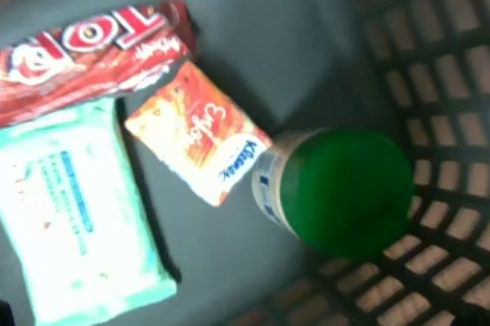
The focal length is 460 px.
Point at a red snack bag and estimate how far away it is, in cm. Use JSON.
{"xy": [102, 56], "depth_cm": 25.1}
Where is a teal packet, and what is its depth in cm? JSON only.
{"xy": [52, 164], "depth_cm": 25.7}
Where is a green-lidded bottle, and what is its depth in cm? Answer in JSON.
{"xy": [332, 174], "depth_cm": 22.5}
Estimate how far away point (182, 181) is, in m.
0.291
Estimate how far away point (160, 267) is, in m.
0.279
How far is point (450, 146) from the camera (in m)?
0.277
